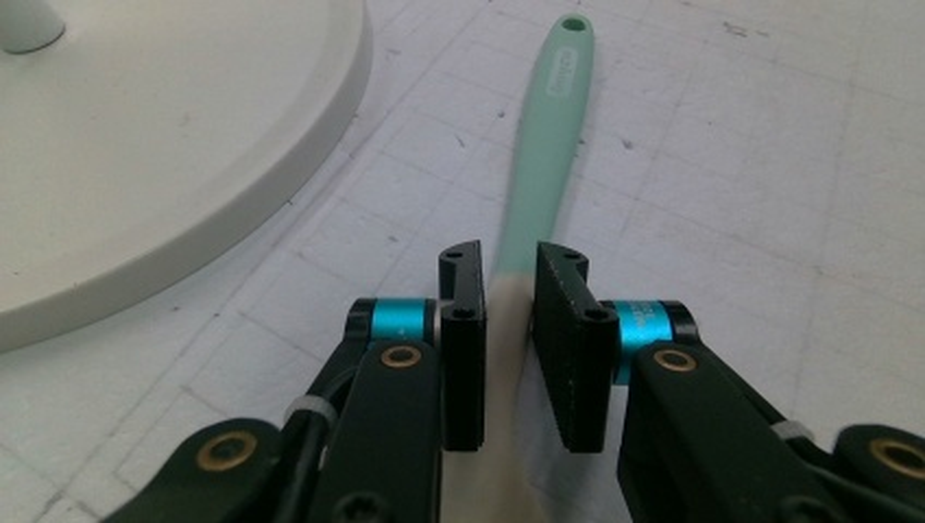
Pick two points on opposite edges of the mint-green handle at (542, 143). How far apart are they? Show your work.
Actual span: about 1.7 cm
Edge pixels: (517, 139), (575, 150)
Span in the image = sqrt((575 - 517)^2 + (150 - 139)^2) = 59 px
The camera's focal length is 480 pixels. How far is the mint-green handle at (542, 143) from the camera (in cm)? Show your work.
Depth = focal length * actual span / span in the image = 480 * 1.7 / 59 = 13.8 cm
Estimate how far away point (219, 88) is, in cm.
13.7
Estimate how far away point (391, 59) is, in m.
0.16
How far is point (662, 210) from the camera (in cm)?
13.0
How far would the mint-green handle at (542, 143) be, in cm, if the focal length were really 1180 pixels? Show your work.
Depth = focal length * actual span / span in the image = 1180 * 1.7 / 59 = 34.0 cm
